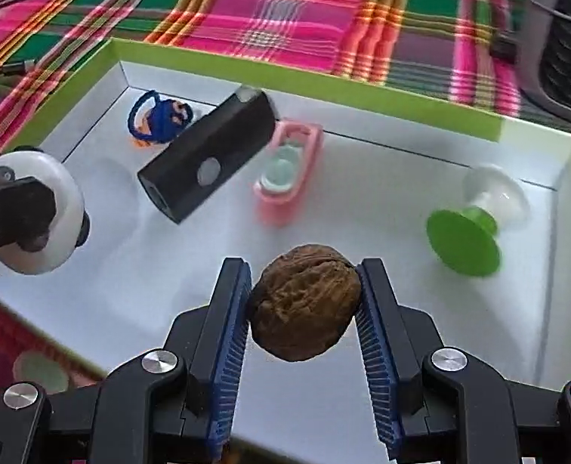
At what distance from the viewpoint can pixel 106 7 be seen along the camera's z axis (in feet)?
1.018

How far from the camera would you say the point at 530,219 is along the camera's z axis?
0.592 ft

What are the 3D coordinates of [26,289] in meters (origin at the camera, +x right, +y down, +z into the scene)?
(-0.114, 0.029, 0.183)

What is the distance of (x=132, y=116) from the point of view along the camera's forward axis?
0.688 ft

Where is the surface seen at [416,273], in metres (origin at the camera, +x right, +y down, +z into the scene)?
(0.050, 0.017, 0.175)

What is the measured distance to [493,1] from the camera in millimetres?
279

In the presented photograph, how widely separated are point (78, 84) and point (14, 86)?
0.098m

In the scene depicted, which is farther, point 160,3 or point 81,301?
point 160,3

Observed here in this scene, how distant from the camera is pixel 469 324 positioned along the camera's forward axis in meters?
0.161

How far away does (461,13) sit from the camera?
27.1 cm

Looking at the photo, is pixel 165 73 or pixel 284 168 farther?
pixel 165 73

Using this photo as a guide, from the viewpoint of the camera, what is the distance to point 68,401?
76mm

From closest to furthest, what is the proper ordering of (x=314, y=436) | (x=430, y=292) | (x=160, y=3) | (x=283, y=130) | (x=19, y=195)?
(x=19, y=195)
(x=314, y=436)
(x=430, y=292)
(x=283, y=130)
(x=160, y=3)

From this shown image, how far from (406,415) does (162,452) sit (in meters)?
0.042

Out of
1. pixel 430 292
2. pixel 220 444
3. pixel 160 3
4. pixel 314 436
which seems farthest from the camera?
pixel 160 3

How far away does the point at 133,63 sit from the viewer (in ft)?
0.754

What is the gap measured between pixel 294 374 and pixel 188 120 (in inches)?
5.06

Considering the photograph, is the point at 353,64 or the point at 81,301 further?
the point at 353,64

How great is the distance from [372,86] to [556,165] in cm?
8.8

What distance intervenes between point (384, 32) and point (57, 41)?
23.0 cm

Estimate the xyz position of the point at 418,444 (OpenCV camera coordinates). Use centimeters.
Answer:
(2.2, 3.7, 7.1)

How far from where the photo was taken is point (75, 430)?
70 mm

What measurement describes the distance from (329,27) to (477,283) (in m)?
0.180
